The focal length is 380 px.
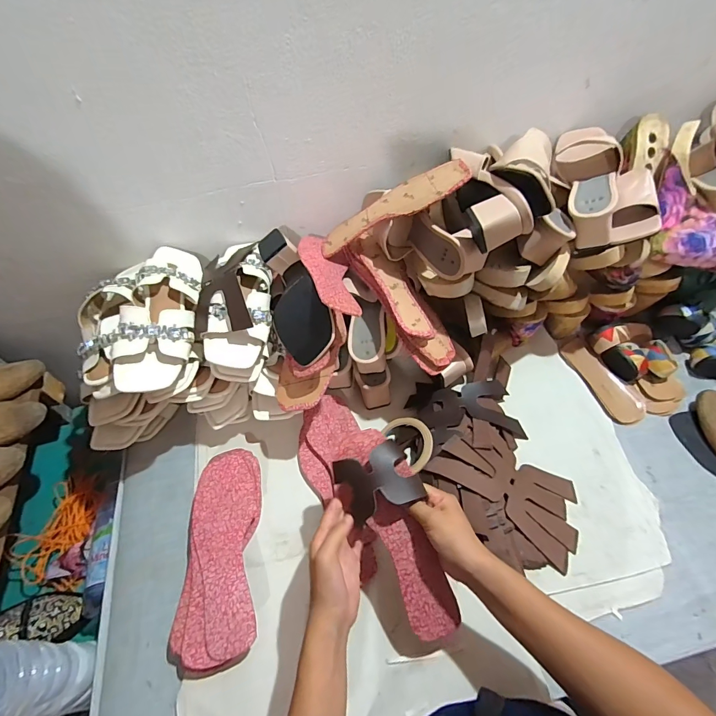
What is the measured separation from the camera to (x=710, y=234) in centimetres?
55.2

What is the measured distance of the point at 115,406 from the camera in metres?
0.568

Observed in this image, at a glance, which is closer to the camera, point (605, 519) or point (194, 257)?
point (605, 519)

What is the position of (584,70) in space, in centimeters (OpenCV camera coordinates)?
(34.0, -43.3, 57.5)

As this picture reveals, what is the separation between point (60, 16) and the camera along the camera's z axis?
405 mm

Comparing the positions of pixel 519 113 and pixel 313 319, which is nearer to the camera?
pixel 313 319

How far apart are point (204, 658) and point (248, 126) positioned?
67.1cm

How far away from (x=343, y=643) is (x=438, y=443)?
27.7 centimetres

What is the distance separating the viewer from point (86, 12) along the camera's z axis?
1.332 ft

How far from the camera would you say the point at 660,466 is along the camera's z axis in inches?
22.55

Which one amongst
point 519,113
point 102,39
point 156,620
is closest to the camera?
point 102,39

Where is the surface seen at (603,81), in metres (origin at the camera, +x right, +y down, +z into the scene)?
(0.384, -0.432, 0.596)

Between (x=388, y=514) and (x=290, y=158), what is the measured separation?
51.9 cm

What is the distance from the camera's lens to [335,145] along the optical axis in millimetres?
575

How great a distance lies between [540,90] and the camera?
584mm

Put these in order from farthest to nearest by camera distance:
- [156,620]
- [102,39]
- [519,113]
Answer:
[519,113], [156,620], [102,39]

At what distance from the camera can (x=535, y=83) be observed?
0.575 m

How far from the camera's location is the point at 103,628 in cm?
50.2

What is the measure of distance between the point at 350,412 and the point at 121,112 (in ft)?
1.695

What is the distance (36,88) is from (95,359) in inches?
12.96

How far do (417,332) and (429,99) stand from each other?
342mm

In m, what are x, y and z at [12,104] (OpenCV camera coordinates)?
(-0.419, -0.307, 0.463)

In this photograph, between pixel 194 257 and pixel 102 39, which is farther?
pixel 194 257
